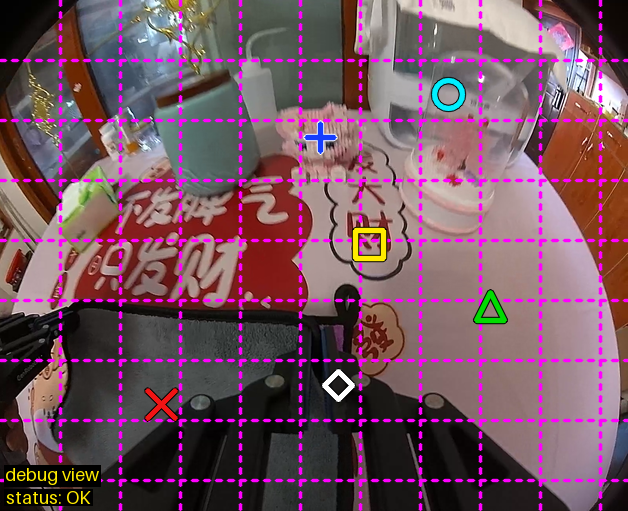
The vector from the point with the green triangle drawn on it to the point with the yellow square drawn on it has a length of 12.9 cm.
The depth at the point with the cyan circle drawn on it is 13.7 cm.
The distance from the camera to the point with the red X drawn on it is 13.4 cm.
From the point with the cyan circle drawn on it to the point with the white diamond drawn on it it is 22.3 cm.
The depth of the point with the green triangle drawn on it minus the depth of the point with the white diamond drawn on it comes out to 10.0 cm.
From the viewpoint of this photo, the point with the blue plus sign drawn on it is 21.6 cm away.
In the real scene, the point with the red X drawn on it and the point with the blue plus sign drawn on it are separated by 27.8 cm, point to point.
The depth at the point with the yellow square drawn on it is 21.4 cm.
